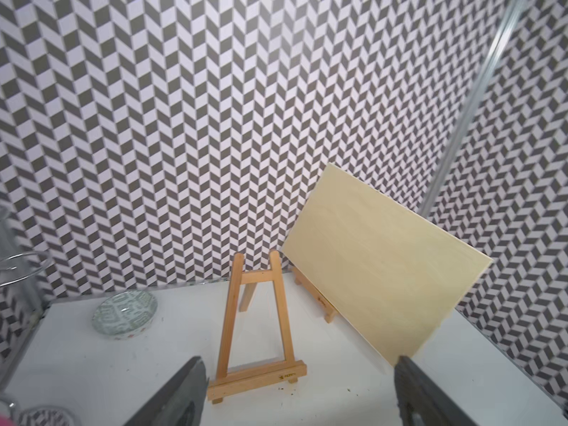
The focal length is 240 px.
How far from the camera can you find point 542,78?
622mm

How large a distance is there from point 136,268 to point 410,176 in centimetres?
92.9

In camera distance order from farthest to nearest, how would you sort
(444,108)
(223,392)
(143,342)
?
(444,108), (143,342), (223,392)

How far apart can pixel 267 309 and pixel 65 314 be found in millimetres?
482

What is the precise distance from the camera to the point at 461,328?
0.720 meters

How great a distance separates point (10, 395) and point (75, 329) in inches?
5.09

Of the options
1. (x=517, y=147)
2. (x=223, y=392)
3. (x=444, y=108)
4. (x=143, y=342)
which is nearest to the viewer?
(x=223, y=392)

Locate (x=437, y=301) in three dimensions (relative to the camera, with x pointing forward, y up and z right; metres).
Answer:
(0.463, -0.158, 0.293)

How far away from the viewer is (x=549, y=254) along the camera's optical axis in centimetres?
62.8

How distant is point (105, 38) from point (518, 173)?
1011 mm

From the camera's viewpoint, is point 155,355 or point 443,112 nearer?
point 155,355

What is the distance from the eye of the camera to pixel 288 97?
23.13 inches

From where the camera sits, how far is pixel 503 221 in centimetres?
71.6

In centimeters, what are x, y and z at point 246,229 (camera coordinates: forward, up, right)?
(72.6, -5.0, -11.5)

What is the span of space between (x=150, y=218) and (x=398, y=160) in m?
0.780

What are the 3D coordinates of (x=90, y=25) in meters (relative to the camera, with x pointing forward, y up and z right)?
(0.401, 0.299, -0.332)

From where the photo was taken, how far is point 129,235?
60.1 centimetres

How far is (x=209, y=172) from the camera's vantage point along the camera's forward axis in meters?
0.605

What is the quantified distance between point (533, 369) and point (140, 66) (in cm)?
118.0

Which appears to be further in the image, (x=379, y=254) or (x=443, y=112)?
(x=443, y=112)

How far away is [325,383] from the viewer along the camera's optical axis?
509 millimetres

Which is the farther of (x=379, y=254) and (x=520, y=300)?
(x=520, y=300)

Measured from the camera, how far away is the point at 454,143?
0.817 meters
